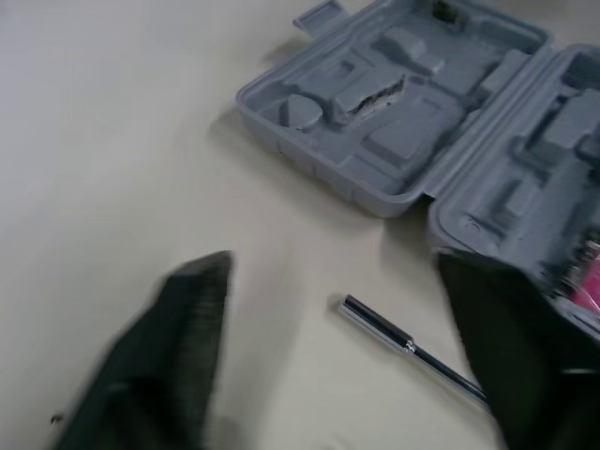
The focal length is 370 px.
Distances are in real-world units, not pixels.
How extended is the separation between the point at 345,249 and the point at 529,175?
0.349ft

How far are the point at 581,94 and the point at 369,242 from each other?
175mm

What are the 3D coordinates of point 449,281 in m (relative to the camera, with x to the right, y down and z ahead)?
(0.039, 0.015, 0.098)

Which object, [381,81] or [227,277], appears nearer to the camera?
[227,277]

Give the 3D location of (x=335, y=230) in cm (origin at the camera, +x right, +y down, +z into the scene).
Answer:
(1.6, 0.2, 17.7)

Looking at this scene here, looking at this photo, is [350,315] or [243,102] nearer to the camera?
[350,315]

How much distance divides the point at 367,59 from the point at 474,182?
4.89 inches

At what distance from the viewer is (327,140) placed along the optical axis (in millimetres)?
208

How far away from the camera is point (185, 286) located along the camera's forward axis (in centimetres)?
7.6

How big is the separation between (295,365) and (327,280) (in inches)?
1.50

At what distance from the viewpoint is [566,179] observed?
0.19 meters

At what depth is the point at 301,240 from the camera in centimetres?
17.4

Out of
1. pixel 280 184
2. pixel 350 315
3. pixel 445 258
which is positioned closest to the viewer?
pixel 445 258

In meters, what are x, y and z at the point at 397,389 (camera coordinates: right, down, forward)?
(0.035, 0.060, 0.136)

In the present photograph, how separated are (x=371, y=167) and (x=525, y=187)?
77mm

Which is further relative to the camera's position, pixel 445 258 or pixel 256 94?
pixel 256 94

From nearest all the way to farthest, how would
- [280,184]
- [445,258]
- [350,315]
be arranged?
[445,258] → [350,315] → [280,184]

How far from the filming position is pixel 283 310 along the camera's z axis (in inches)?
6.04

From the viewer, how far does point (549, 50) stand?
23.8 cm

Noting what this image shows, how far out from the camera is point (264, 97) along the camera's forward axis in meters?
0.22

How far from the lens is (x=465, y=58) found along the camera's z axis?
0.853 feet

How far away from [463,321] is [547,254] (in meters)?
0.10

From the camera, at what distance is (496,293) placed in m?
0.08
